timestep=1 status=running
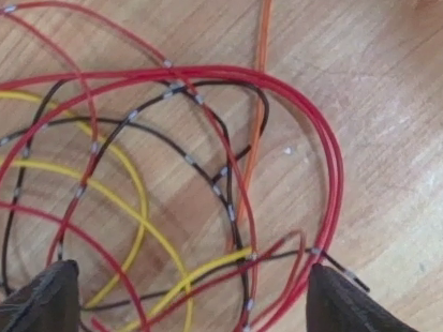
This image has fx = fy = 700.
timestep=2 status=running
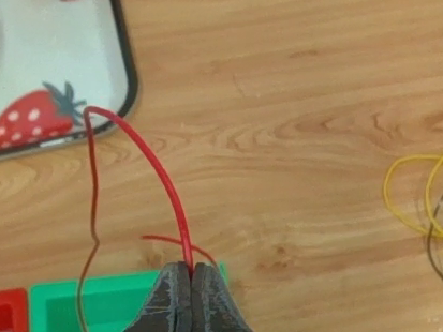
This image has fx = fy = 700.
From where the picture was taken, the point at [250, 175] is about 21.0 in away.
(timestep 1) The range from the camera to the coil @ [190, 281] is 8.9 in.
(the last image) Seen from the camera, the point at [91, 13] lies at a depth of 23.4 in.
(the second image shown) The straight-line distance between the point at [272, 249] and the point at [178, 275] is 14.8 in.
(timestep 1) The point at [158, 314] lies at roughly 8.9 in from the camera.
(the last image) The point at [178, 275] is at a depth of 5.4 in.
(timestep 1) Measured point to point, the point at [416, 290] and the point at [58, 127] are 5.0 in apart.
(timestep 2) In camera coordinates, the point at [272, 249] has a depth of 20.0 in.
